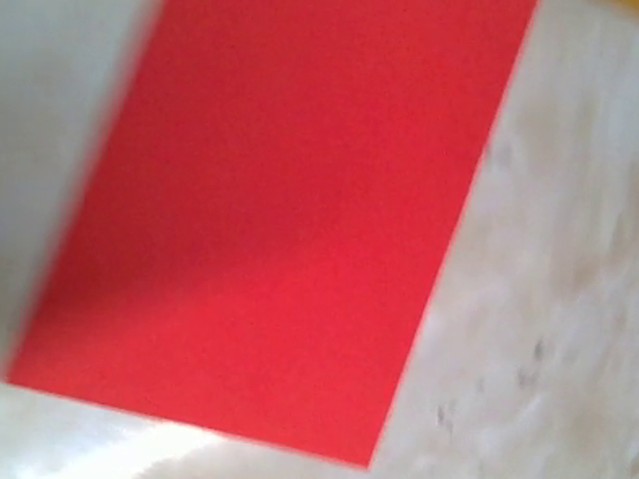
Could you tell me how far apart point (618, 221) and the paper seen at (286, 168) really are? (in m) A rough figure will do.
0.14 metres
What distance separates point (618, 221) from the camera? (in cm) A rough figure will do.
23 centimetres
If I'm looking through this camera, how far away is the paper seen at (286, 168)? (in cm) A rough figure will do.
15 centimetres
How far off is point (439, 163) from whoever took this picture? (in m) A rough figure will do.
0.18 metres
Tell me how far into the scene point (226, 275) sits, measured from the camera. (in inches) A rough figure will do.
6 inches
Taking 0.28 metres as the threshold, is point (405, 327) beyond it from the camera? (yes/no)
No
